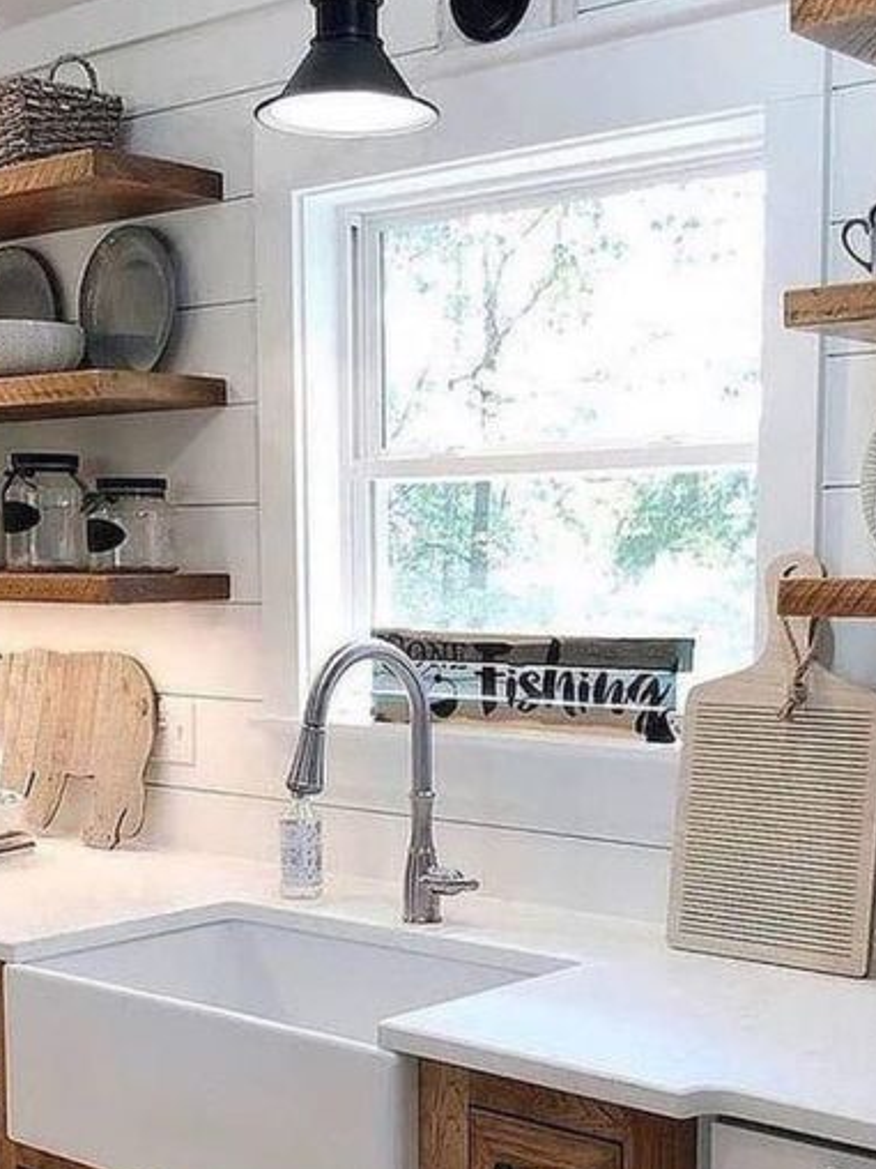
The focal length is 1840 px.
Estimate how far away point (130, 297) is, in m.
3.21
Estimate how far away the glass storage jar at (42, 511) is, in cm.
321.7
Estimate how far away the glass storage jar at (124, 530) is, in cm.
313.1
